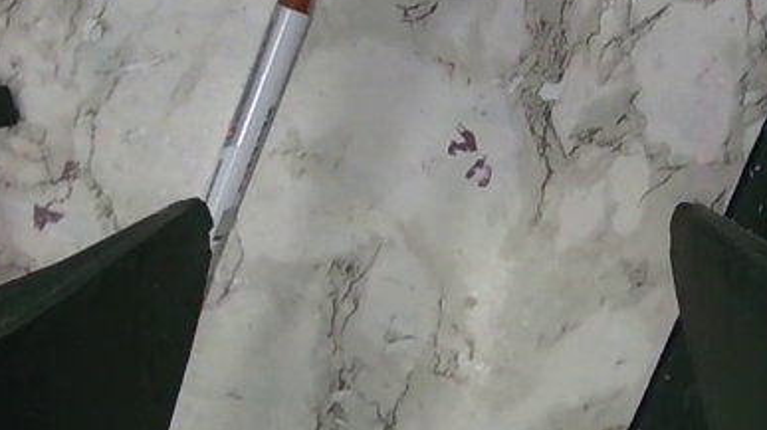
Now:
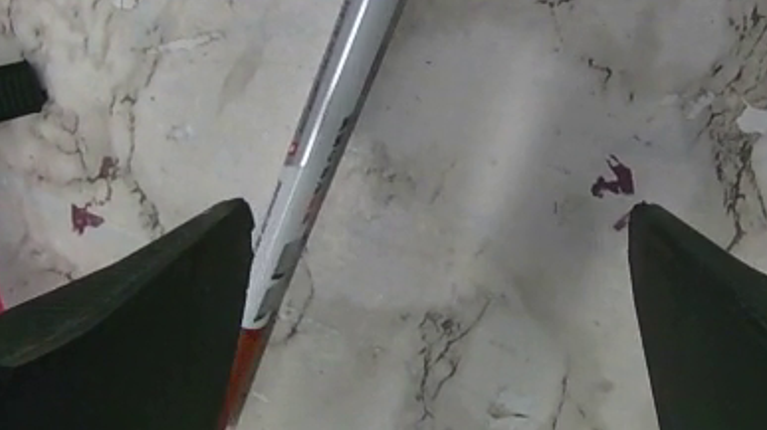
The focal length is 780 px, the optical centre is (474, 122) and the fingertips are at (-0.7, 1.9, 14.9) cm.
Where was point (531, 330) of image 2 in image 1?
[413, 264]
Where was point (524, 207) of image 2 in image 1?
[402, 168]
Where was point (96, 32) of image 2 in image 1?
[66, 61]
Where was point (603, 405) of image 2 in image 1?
[470, 318]
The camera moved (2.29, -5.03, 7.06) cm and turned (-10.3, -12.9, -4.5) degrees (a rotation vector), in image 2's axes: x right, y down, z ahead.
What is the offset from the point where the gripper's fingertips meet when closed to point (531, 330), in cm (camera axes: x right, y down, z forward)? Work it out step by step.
In image 1: (413, 264)
Lens distortion: small
Corrected for the turn = (413, 264) rotated by (10.3, 12.9, 4.5) degrees = (584, 124)
Parallax in y = 124 − 330 = -206 px
Pixels from centre = 124 − 122 = 2 px
Depth = (focal length × move down − pixels from centre × move ahead) / parallax = (780 × (-5.03) − 2 × 7.06) / (-206) = (-3923.4 − 14.12) / (-206) = -3937.52 / (-206) = 19.1 cm
Right of the camera = (x − centre x) × depth / focal length = (531 − 474) × 19.1 / 780 = 1.4 cm
Down from the camera = (y − centre y) × depth / focal length = (330 − 122) × 19.1 / 780 = 5.1 cm
From the fingertips = (right, down, depth) − fingertips = (1.4, 5.1, 19.1) − (-0.7, 1.9, 14.9) = (2.1, 3.2, 4.2) cm
Between the fingers? no
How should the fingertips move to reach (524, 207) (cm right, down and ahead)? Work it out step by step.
In image 1: (402, 168)
Lens distortion: small
Corrected for the turn = (402, 168) rotated by (10.3, 12.9, 4.5) degrees = (581, 28)
Parallax in y = 28 − 207 = -179 px
Pixels from centre = 28 − 122 = -94 px
Depth = (focal length × move down − pixels from centre × move ahead) / parallax = (780 × (-5.03) − (-94) × 7.06) / (-179) = (-3923.4 − (-663.64)) / (-179) = -3259.76 / (-179) = 18.2 cm
Right of the camera = (x − centre x) × depth / focal length = (524 − 474) × 18.2 / 780 = 1.2 cm
Down from the camera = (y − centre y) × depth / focal length = (207 − 122) × 18.2 / 780 = 2.0 cm
From the fingertips = (right, down, depth) − fingertips = (1.2, 2.0, 18.2) − (-0.7, 1.9, 14.9) = (1.9, 0.1, 3.3) cm
Between the fingers? no
